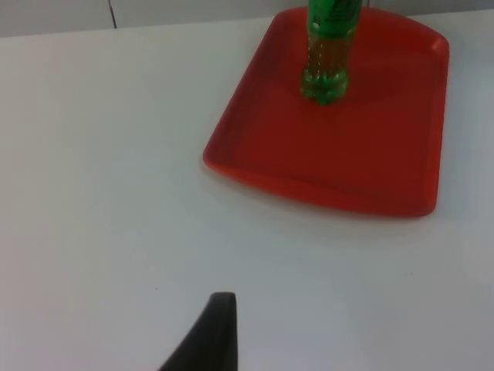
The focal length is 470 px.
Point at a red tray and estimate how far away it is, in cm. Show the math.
Pixel: (363, 154)
Endpoints: (234, 94), (443, 120)
Apparent span = sqrt((443 - 234)^2 + (120 - 94)^2) = 211 px
Real span: about 25.9 cm
Distance from the camera = focal length * real span / apparent span = 470 * 25.9 / 211 = 57.7 cm
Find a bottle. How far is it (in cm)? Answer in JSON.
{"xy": [332, 18], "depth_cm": 51.1}
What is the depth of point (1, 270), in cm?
45.3
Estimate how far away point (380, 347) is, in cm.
40.8
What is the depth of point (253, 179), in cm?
50.0
